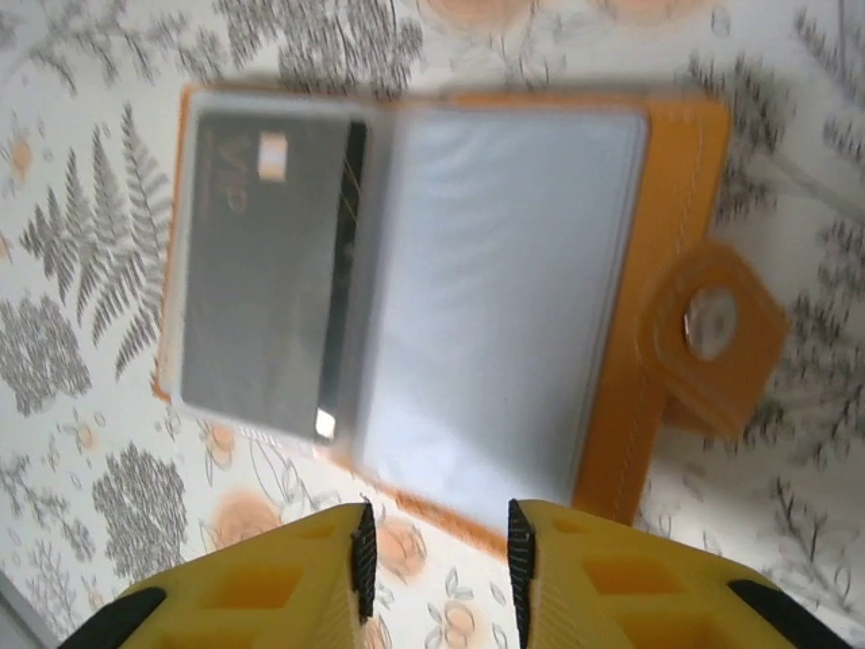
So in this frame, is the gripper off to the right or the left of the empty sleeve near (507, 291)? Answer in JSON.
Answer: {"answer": "left"}
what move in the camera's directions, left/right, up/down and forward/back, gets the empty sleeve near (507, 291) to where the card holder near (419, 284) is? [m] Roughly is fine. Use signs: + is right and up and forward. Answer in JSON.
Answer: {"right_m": -0.02, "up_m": 0.00, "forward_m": 0.01}
